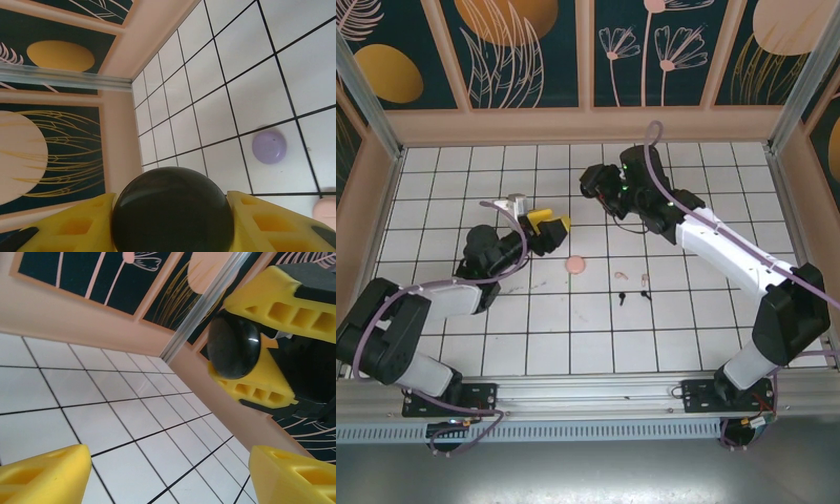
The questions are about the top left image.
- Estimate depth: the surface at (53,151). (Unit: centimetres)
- 63.2 centimetres.
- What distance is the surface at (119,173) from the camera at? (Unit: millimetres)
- 710 millimetres.
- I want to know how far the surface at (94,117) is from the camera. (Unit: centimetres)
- 72.4 centimetres.
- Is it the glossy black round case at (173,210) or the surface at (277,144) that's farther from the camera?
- The surface at (277,144).
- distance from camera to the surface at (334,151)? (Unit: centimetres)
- 24.5 centimetres.
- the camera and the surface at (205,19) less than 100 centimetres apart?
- Yes.
